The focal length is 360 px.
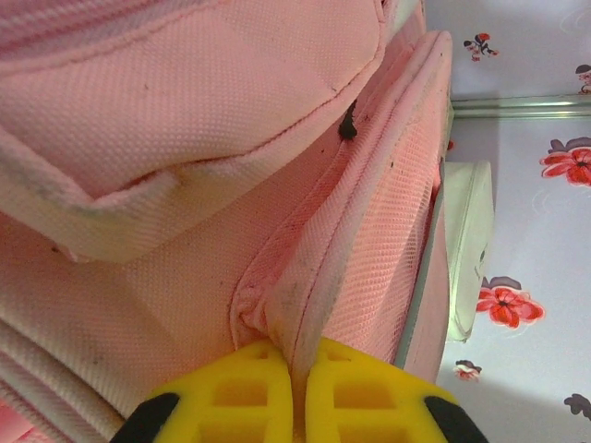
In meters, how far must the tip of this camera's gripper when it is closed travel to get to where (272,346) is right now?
0.013

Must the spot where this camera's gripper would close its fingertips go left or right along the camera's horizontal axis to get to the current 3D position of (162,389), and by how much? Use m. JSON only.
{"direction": "left", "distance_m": 0.026}

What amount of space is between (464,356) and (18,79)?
74.7cm

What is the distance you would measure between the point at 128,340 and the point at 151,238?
0.95 inches

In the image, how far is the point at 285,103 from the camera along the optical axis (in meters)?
0.091

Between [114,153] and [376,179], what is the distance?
74 millimetres

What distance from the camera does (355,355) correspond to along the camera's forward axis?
0.079 metres

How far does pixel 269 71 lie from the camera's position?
89mm

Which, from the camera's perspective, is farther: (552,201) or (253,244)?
(552,201)

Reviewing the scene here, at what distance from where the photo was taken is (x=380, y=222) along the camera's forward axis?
0.116 m

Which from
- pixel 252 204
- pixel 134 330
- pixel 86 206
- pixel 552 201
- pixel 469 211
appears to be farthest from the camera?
pixel 552 201

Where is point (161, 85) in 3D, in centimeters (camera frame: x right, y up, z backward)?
(-2.6, 2.6, -6.9)

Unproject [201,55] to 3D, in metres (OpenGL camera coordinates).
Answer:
(-0.020, 0.035, -0.076)

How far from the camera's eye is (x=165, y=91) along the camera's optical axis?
0.069m

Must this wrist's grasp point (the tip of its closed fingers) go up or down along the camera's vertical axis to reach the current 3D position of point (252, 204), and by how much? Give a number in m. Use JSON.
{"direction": "up", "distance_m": 0.035}

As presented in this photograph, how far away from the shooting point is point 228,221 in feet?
0.323

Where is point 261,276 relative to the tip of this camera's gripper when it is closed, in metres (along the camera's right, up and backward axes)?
(-0.010, 0.015, -0.005)

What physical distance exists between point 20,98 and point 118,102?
14 mm

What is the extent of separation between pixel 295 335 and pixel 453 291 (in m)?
0.413

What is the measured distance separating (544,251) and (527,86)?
0.288 meters

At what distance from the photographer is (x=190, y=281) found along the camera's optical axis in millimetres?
91

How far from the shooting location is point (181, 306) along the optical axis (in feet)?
0.292

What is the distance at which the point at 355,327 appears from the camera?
0.103 meters

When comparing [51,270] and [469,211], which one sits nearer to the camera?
[51,270]

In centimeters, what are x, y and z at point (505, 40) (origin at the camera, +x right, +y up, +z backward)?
(30.8, 26.5, -52.6)

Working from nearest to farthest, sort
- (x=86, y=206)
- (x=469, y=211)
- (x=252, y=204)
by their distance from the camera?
(x=86, y=206) → (x=252, y=204) → (x=469, y=211)
